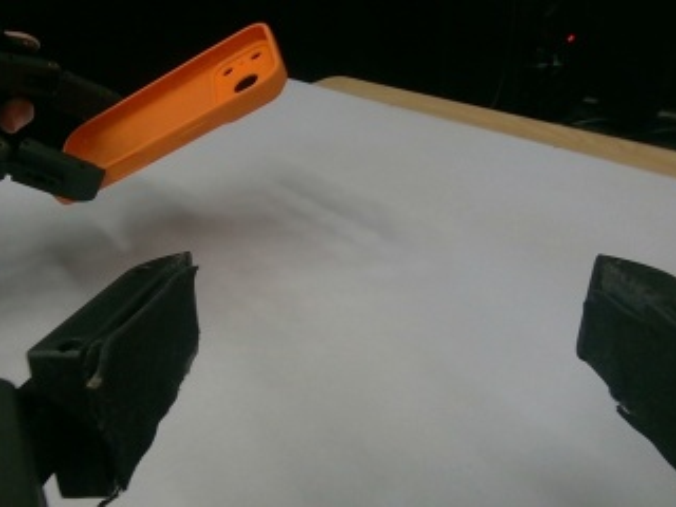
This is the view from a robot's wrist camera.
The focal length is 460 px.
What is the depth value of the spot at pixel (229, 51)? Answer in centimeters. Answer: 29.3 centimetres
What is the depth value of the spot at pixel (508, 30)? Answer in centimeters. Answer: 138.6 centimetres
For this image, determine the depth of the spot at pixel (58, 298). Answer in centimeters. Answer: 30.7 centimetres
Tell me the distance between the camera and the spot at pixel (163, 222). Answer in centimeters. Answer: 37.3 centimetres
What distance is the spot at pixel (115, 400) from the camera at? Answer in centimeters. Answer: 6.4 centimetres
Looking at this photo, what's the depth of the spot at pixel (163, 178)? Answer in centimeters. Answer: 43.8 centimetres
